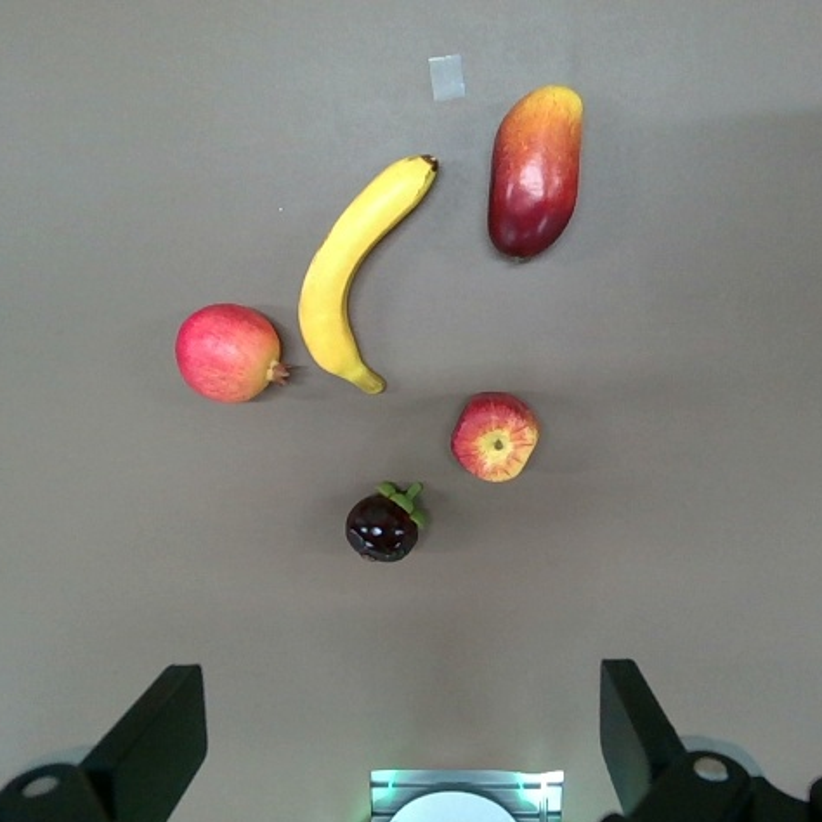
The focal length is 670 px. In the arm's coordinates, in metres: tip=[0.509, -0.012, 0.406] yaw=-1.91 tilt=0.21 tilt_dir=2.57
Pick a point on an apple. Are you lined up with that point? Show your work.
Apple: at (495, 437)
Going straight down, the gripper lands at: (460, 355)
Gap right in the image ≈ 0.028 m
Gap up in the image ≈ -0.054 m
Image right, in the arm's axes = (cos(yaw), sin(yaw)) = (cos(-1.91), sin(-1.91)) = (-0.333, -0.943)
Image up, in the arm's axes = (-sin(yaw), cos(yaw)) = (0.943, -0.333)
Move = gap right × image right + gap up × image up = 0.028 × (-0.333, -0.943) + (-0.054) × (0.943, -0.333) = (-0.060, -0.008) m
Target = tip + move = (0.509, -0.012) + (-0.060, -0.008) = (0.449, -0.020) m
Length of the move = √((-0.060)² + (-0.008)²) = 0.061 m
Lined up (within 0.02 m)? 0.061 ≥ 0.02, so no
